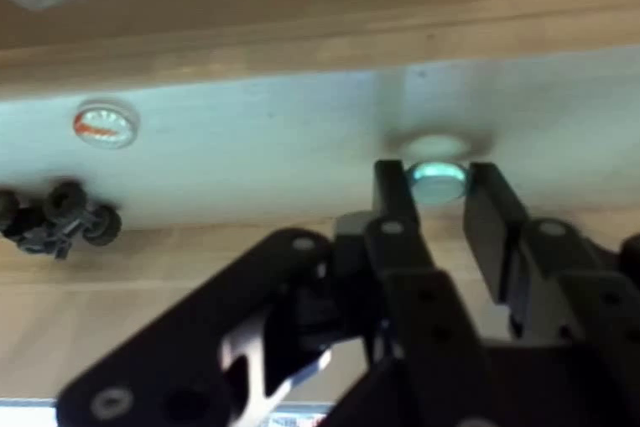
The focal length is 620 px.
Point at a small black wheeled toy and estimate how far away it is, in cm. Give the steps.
Location: (43, 225)
Opposite edges: (46, 196), (54, 257)
Size in the image = √((54 − 46)² + (257 − 196)²) = 62 px
Physical size ≈ 2.0 cm
Distance = focal length × physical size ÷ size in the image = 620 × 2.0 ÷ 62 = 20.0 cm
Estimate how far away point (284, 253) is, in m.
0.116
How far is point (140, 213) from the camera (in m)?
0.210
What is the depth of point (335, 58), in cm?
14.3
